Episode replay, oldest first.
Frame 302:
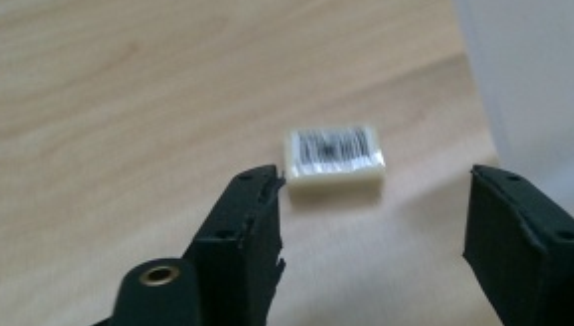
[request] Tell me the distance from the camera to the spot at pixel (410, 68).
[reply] About 0.179 m.
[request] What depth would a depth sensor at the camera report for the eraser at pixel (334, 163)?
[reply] About 0.144 m.
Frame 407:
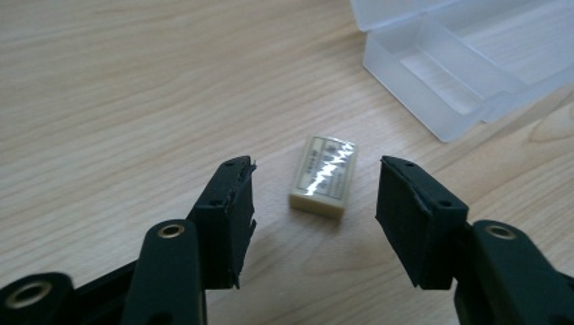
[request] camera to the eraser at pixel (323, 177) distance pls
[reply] About 0.117 m.
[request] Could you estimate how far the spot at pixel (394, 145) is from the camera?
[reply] About 0.143 m.
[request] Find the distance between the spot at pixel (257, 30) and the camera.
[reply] About 0.195 m.
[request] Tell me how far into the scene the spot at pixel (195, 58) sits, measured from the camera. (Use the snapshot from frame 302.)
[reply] About 0.194 m.
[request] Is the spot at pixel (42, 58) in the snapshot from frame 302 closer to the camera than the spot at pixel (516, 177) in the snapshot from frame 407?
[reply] No.
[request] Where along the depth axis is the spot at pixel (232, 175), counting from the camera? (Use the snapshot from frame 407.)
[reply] About 0.085 m.
